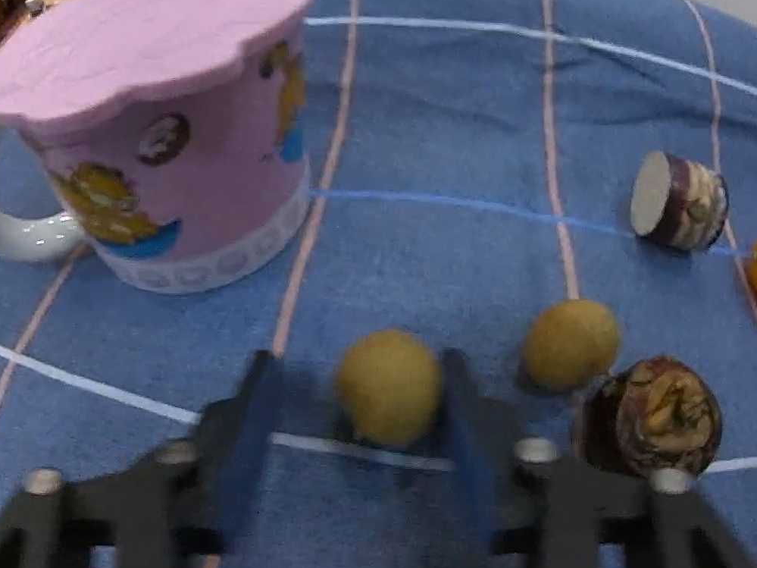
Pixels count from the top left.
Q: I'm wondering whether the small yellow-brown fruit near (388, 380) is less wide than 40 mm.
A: yes
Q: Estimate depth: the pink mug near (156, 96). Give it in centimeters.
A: The pink mug near (156, 96) sits about 8.3 cm away.
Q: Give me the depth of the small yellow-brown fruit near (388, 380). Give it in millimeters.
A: Its depth is about 102 mm.
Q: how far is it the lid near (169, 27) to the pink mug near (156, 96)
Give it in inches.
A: 1.1 in or so.
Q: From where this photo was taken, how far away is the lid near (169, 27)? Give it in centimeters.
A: About 9.6 cm from the camera.
